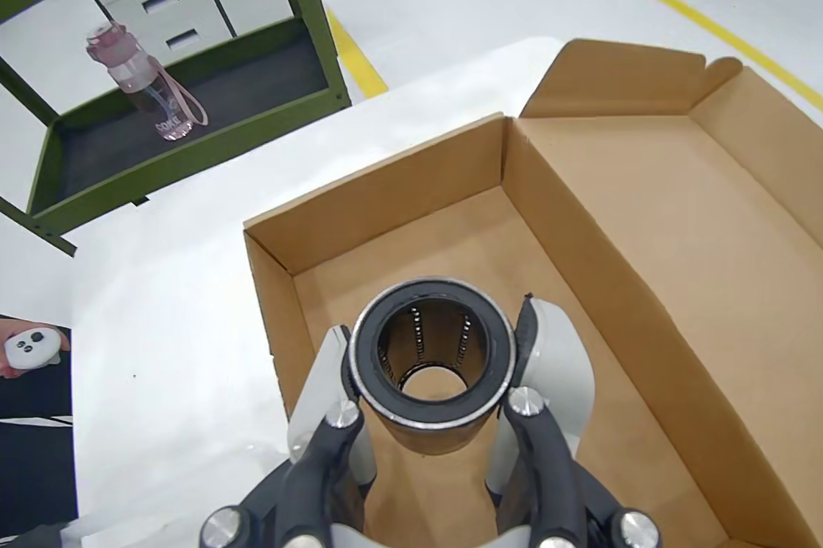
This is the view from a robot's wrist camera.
* **the linear bearing at 436,412 width, estimated (cm):** 5.1
* **greater camera distance (the linear bearing at 436,412, the pink bottle at 142,83):** pink bottle
* **3D dist the pink bottle at 142,83 to the linear bearing at 436,412 (cm):** 90.2
